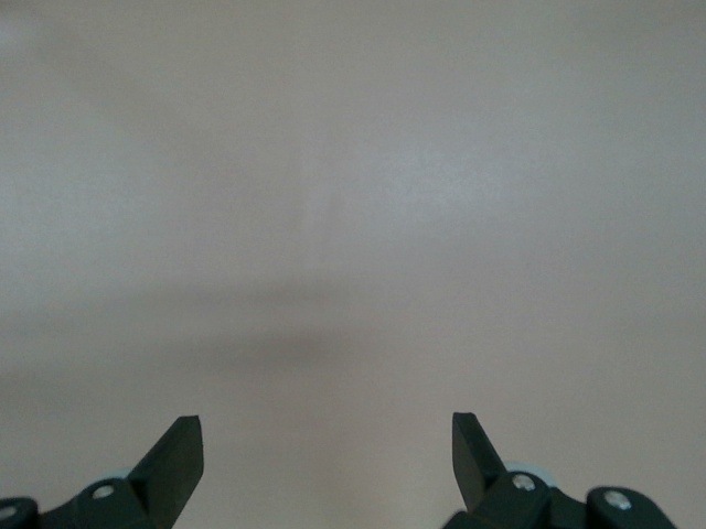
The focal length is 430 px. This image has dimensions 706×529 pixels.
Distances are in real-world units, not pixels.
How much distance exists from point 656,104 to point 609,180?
0.389 feet

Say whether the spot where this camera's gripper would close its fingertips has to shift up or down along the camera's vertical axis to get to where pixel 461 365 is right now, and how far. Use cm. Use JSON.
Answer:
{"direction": "down", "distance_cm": 8.7}

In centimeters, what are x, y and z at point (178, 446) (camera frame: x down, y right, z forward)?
(5.5, -5.4, 12.9)

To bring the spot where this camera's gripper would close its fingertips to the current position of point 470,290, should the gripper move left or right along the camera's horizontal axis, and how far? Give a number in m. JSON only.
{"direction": "right", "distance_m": 0.177}

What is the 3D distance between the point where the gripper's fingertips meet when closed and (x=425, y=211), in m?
0.48

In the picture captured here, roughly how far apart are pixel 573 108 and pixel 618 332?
327 mm

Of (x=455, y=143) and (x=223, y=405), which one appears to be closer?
(x=455, y=143)

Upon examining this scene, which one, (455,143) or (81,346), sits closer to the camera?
(455,143)

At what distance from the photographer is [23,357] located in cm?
65.2

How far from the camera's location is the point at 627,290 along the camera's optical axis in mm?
610

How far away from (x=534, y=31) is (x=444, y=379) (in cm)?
50.5

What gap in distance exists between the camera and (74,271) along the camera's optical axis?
63.4 cm

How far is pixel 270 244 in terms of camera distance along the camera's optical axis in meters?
0.62

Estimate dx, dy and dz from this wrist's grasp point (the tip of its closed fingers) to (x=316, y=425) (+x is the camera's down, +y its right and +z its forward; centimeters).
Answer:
(18.3, -5.0, 48.3)

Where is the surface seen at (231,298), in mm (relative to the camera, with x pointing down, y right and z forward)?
(47, -184, 630)

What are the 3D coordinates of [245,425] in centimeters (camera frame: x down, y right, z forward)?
(24.5, -16.9, 65.1)

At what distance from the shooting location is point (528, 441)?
2.093 ft

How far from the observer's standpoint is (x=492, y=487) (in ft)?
0.35

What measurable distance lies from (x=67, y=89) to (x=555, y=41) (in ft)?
2.26

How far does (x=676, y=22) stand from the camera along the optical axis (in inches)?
22.48

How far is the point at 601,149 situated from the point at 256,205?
493 mm

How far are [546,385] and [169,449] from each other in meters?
0.62

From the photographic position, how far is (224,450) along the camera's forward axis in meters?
0.66

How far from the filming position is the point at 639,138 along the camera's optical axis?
587mm
